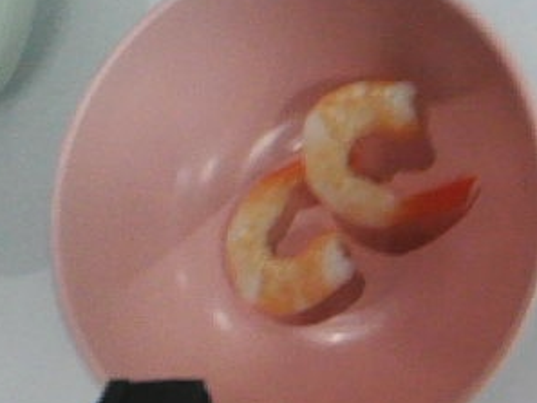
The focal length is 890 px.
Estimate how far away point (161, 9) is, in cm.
24.5
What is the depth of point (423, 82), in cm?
26.1
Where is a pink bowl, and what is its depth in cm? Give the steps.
Pixel: (197, 103)
Edges: (105, 64), (506, 352)
Span in the image = √((506 - 105)² + (352 - 64)²) = 494 px
Actual span ≈ 13.3 cm
Distance from the camera = focal length × actual span / span in the image = 890 × 13.3 / 494 = 24.0 cm
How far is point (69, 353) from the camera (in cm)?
30.2
